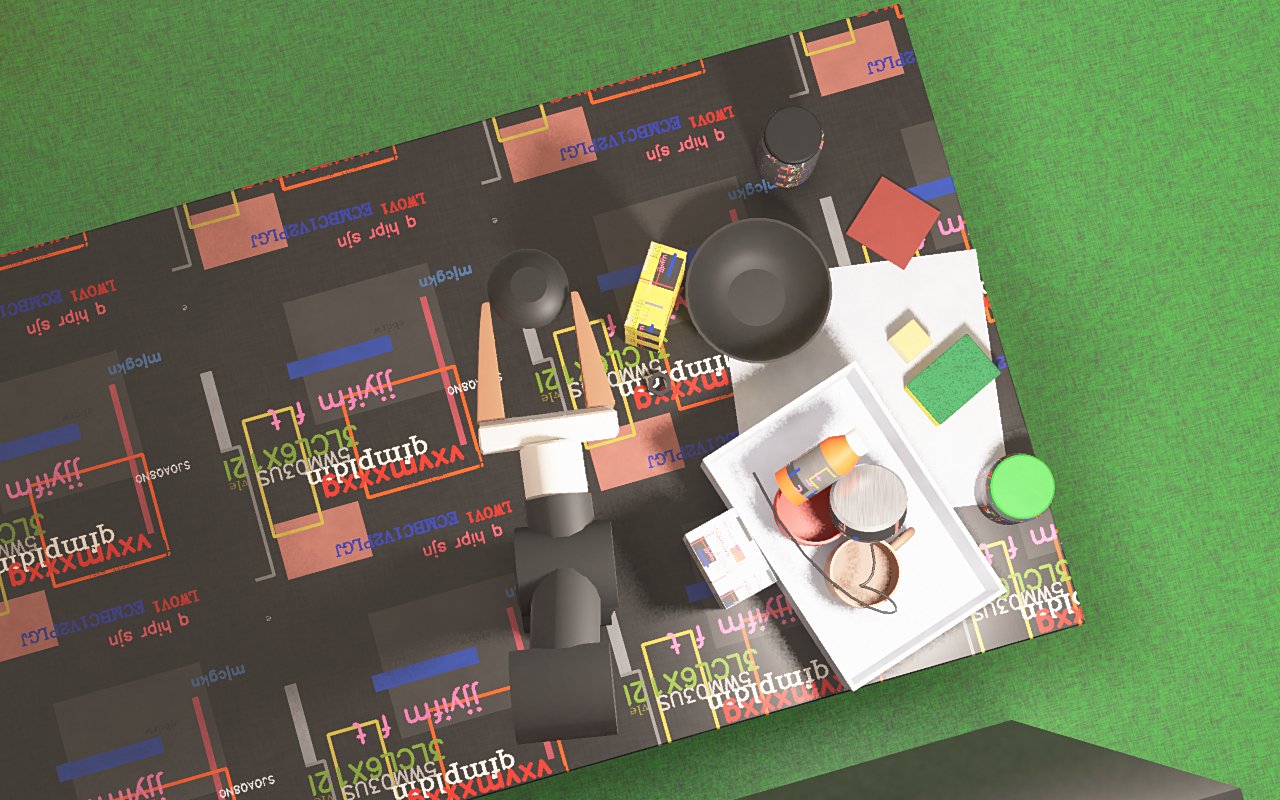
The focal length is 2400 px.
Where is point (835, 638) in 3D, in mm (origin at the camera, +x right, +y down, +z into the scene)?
(222, 271, 2725)

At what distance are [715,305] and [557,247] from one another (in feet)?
0.639

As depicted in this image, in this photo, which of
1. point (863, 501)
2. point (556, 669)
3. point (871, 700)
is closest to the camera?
point (556, 669)

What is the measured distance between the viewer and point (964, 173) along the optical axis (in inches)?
145.64

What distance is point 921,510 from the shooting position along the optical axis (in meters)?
2.738

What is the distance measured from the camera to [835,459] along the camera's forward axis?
260.0 cm

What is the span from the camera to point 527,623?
2582 millimetres

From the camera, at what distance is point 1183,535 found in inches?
143.71

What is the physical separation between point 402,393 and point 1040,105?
138.1cm

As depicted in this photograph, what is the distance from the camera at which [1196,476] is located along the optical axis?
365.8cm

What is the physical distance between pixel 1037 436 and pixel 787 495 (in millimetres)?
1133

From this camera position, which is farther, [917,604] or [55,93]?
[55,93]

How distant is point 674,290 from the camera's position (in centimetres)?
259.1

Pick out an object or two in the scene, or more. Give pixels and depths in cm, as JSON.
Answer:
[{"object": "can", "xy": [869, 503], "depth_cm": 261.3}, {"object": "bowl", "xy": [528, 288], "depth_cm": 240.3}]

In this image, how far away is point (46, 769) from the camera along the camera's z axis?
8.914ft

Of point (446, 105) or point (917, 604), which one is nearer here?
point (917, 604)

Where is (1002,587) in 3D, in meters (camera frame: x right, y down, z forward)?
(0.395, 0.204, 2.613)

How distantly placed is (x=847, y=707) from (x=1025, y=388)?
55.8cm
